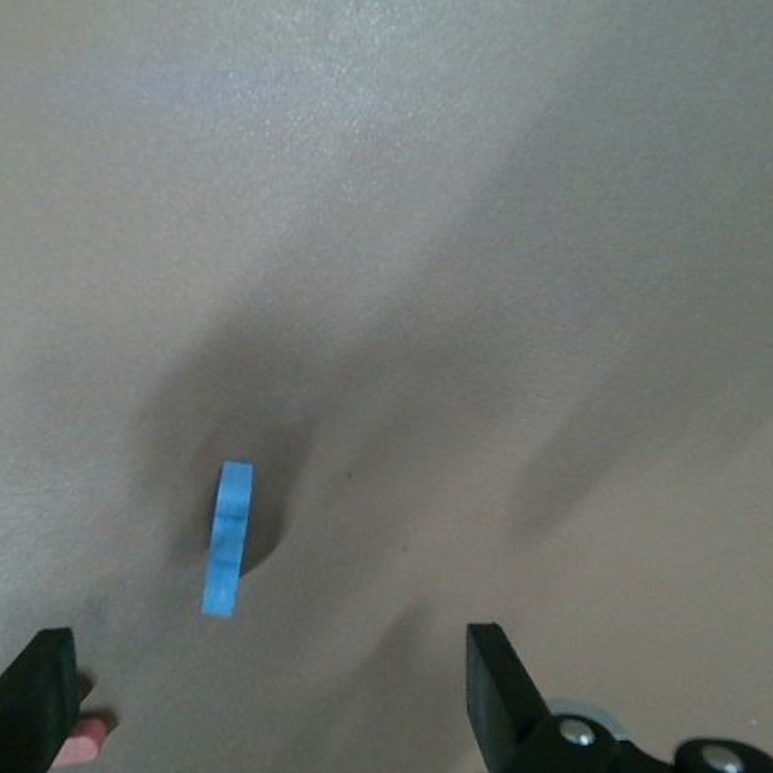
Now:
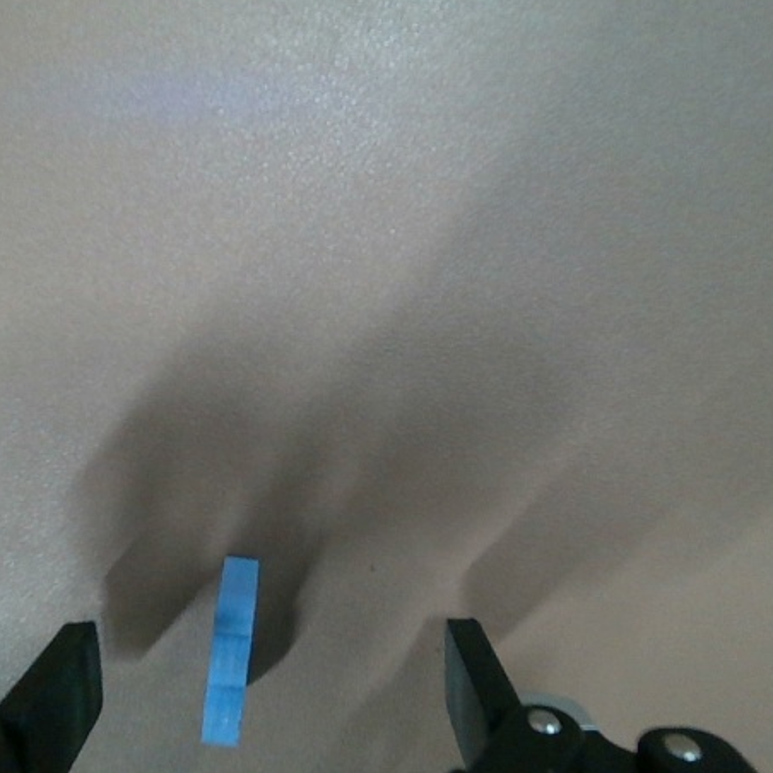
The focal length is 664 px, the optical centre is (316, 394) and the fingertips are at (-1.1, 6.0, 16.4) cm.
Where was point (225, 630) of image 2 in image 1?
[224, 513]
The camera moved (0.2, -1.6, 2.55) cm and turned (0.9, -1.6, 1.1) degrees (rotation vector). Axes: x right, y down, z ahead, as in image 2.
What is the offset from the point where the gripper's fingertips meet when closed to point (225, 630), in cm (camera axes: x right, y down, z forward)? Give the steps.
Same point in image 1: (224, 513)
Lens distortion: small
Corrected for the turn = (224, 513) rotated by (-0.9, 1.6, -1.1) degrees = (245, 525)
Disparity in y = 525 − 630 = -105 px
Pixels from centre = 525 − 394 = 131 px
Depth = (focal length × move down − pixels from centre × move ahead) ÷ disparity = (664 × (-1.6) − 131 × 2.55) ÷ (-105) = (-1062.4 − 334.05) ÷ (-105) = -1396.45 ÷ (-105) = 13.3 cm
Right of the camera = (x − centre x) × depth ÷ focal length = (225 − 316) × 13.3 ÷ 664 = -1.8 cm
Down from the camera = (y − centre y) × depth ÷ focal length = (630 − 394) × 13.3 ÷ 664 = 4.7 cm
From the fingertips = (right, down, depth) − fingertips = (-1.8, 4.7, 13.3) − (-1.1, 6.0, 16.4) = (-0.7, -1.3, -3.1) cm
Between the fingers? maybe
